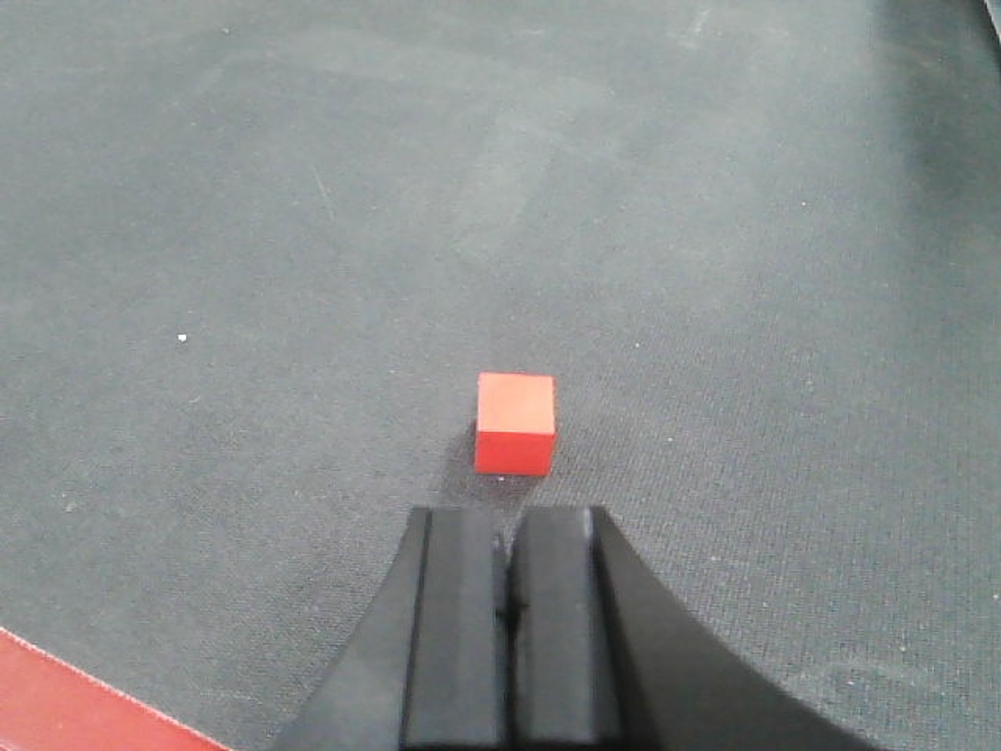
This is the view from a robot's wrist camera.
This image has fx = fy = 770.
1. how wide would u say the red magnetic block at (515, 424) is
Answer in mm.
36
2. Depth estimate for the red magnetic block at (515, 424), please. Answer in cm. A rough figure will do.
34
